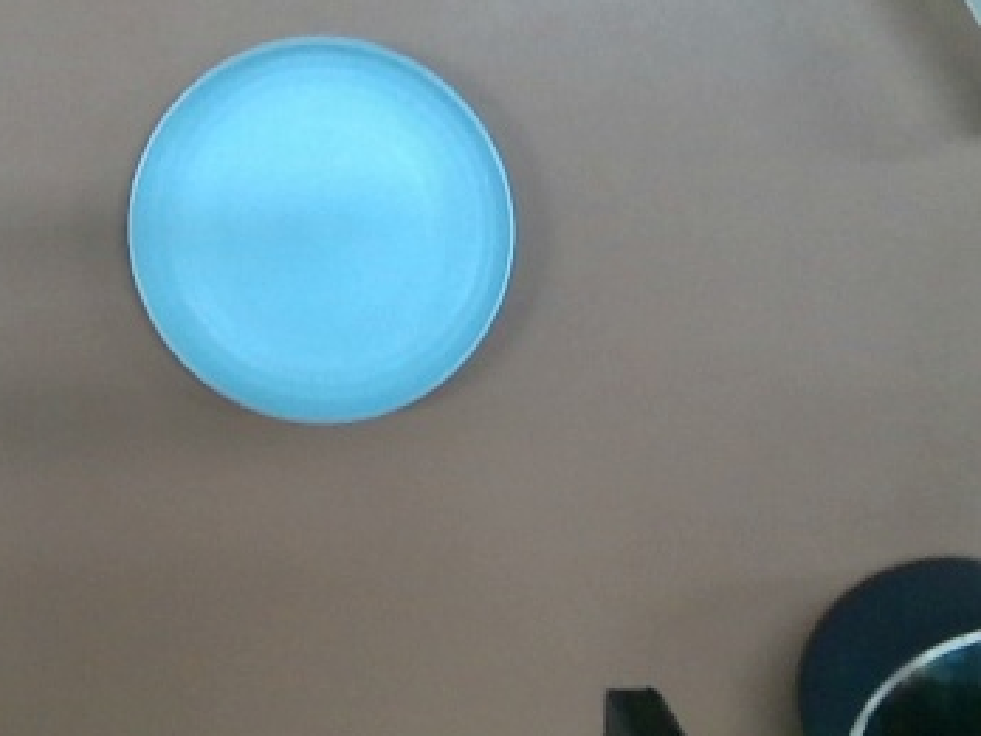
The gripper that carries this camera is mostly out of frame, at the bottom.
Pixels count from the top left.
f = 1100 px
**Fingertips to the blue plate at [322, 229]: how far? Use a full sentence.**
The distance from the fingertips to the blue plate at [322, 229] is 0.431 metres.

